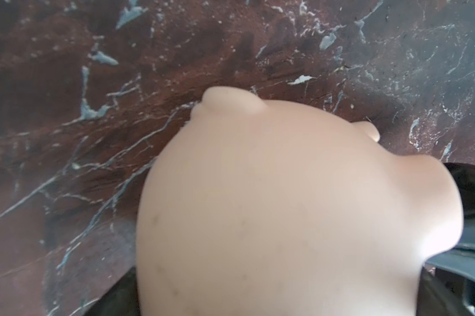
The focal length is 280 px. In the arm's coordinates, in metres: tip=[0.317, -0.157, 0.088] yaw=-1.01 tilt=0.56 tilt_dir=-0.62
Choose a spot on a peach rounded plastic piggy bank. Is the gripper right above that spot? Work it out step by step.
Peach rounded plastic piggy bank: at (293, 224)
Where the gripper would land: (274, 276)
Gap right in the picture ≈ -0.004 m
Gap up in the picture ≈ 0.031 m
Picture right, in the arm's axes = (cos(yaw), sin(yaw)) = (cos(-1.01), sin(-1.01)) = (0.532, -0.847)
Picture up, in the arm's axes = (-sin(yaw), cos(yaw)) = (0.847, 0.532)
Move = gap right × picture right + gap up × picture up = -0.004 × (0.532, -0.847) + 0.031 × (0.847, 0.532) = (0.024, 0.020) m
Goal = tip + move = (0.317, -0.157) + (0.024, 0.020) = (0.341, -0.137) m
Length of the move = √(0.024² + 0.020²) = 0.031 m
Lined up (within 0.02 m)? 0.031 ≥ 0.02, so no
